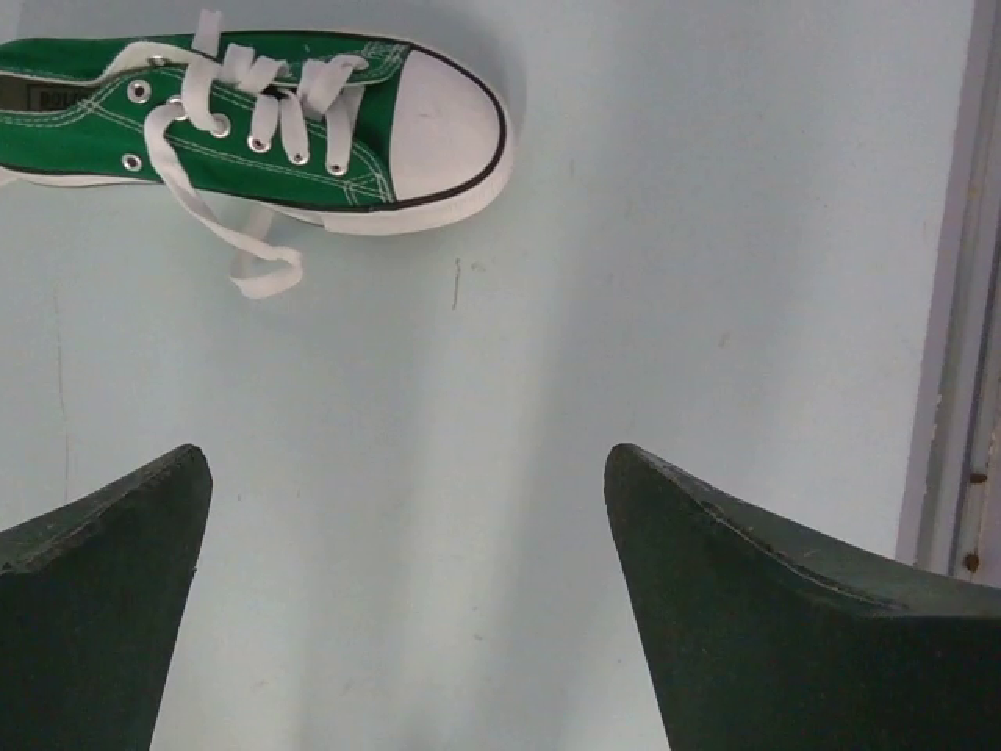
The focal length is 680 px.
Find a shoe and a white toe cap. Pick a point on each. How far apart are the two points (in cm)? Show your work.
Shoe: at (333, 125), depth ≈ 28.8 cm
White toe cap: at (448, 125), depth ≈ 30.0 cm
Gap across the image ≈ 5.0 cm
Depth gap = 30.0 − 28.8 = 1.2 cm
Total distance = √(gap across the image² + depth gap²) = √(5.0² + 1.2²) = 5.1 cm
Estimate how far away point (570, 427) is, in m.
0.347
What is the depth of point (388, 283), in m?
0.345
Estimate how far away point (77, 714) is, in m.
0.092
